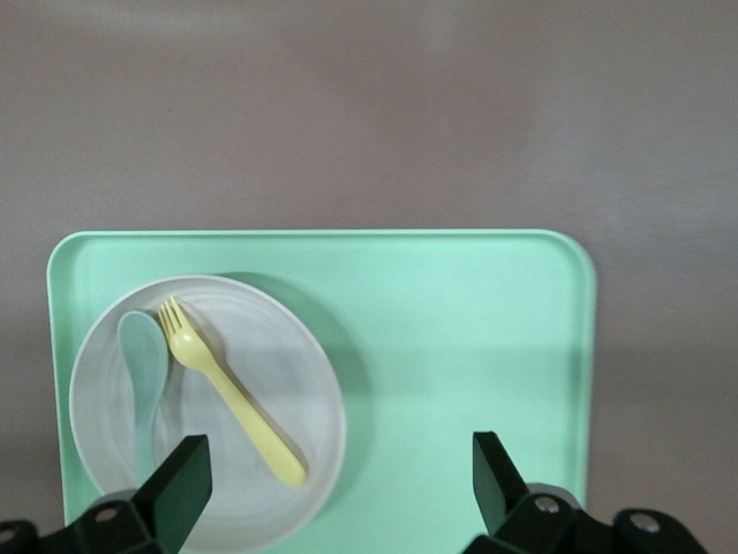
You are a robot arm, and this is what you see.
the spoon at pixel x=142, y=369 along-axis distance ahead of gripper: 14.5 cm
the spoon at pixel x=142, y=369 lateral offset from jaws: left by 14.8 cm
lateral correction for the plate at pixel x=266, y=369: left
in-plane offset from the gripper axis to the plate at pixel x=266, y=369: left by 6.2 cm, then down by 2.2 cm
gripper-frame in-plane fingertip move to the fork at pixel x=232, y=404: left by 8.7 cm, then down by 4.7 cm
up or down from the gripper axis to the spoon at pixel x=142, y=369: down
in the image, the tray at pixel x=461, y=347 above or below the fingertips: above
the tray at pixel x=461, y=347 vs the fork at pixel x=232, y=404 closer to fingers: the tray
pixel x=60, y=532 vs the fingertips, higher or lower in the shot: lower
